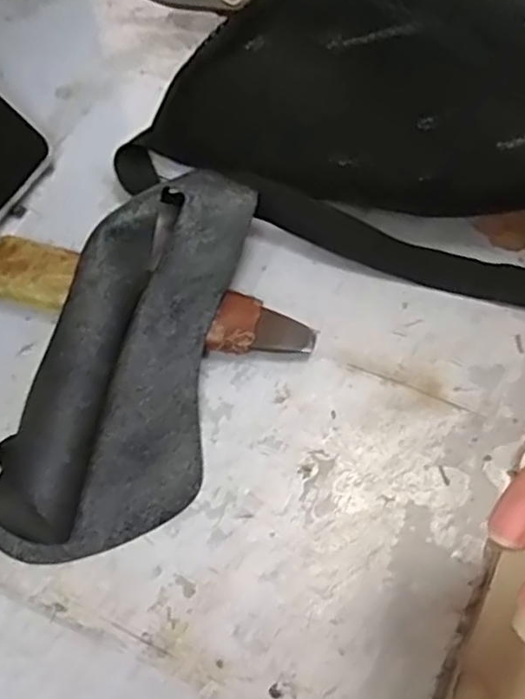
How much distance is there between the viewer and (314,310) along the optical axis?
37.0 cm

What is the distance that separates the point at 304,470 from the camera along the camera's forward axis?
1.081ft

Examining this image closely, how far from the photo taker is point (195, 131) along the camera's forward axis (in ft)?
1.33

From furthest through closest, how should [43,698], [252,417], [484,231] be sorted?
1. [484,231]
2. [252,417]
3. [43,698]

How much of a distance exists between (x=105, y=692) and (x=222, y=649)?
6.0 centimetres

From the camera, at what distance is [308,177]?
0.41 metres

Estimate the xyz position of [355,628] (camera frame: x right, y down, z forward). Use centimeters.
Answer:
(4.5, 13.6, 29.3)

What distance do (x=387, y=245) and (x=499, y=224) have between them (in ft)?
0.23

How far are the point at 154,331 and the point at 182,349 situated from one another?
1.8cm

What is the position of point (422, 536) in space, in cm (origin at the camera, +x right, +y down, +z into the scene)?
(8.0, 9.6, 31.4)

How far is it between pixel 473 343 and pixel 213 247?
15.1 cm

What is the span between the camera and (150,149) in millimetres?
414

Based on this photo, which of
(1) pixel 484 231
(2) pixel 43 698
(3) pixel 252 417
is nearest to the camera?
(2) pixel 43 698

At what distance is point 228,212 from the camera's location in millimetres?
351

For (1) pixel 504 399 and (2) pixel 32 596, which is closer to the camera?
(2) pixel 32 596

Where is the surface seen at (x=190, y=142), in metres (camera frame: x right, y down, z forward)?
(-0.045, -0.121, 0.410)

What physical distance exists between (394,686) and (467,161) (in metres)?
0.28

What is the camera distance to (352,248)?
379 mm

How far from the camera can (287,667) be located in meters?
0.29

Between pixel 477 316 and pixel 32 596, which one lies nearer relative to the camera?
pixel 32 596

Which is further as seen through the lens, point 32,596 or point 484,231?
point 484,231

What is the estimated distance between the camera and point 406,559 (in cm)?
30.9

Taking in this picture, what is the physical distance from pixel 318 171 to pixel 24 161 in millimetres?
176
